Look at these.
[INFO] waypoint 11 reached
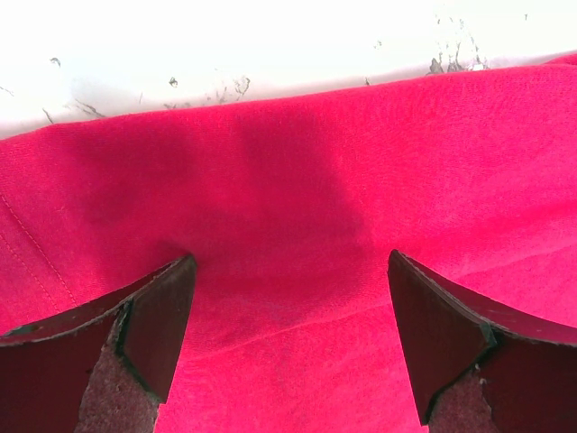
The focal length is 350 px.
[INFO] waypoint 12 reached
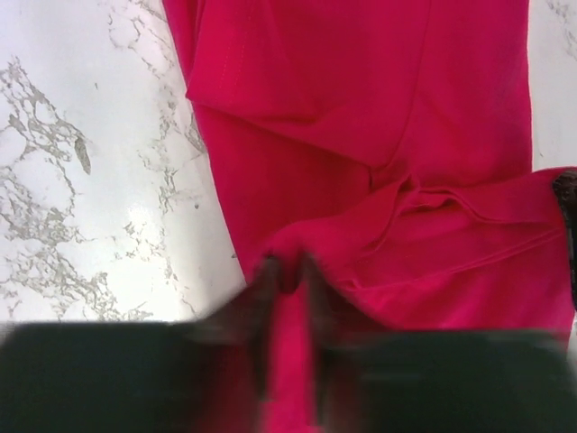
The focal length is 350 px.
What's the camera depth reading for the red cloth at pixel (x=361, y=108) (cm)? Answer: 19.7 centimeters.
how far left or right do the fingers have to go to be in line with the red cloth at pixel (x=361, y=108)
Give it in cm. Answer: 4.0 centimeters to the right.
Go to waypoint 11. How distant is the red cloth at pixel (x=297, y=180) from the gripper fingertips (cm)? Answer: 3.5 centimeters.
